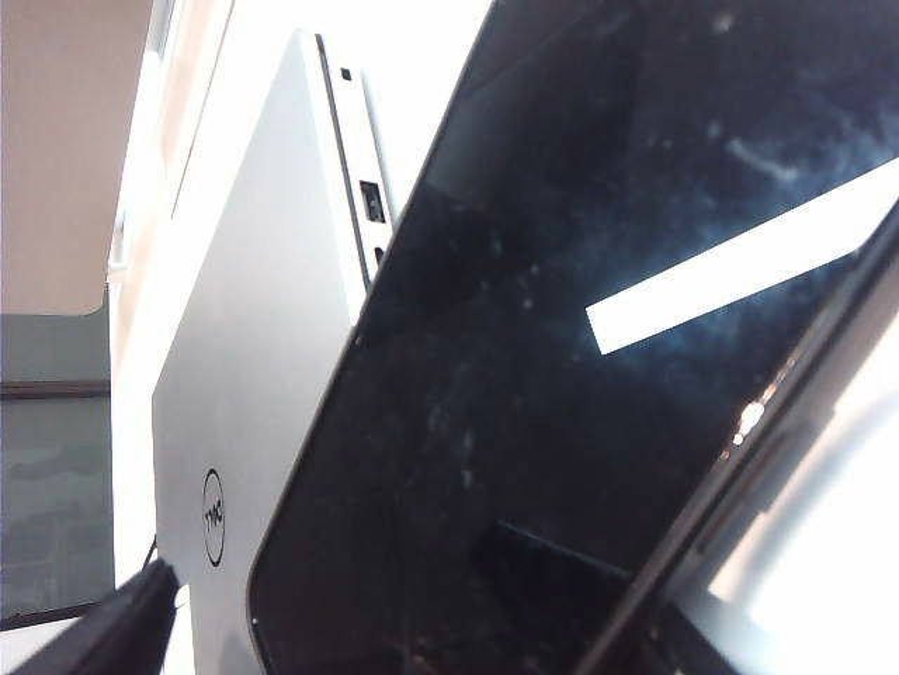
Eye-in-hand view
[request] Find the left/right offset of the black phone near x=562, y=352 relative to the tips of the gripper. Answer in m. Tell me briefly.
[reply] Around 0.024 metres right.
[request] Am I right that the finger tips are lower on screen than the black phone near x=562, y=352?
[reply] Yes.
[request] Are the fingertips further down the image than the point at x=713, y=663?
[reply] No.
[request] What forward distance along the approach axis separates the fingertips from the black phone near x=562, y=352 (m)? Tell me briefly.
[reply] 0.014 metres along the approach axis.
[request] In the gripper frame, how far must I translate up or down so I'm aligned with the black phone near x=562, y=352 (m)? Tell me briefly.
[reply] Approximately 0.032 metres up.
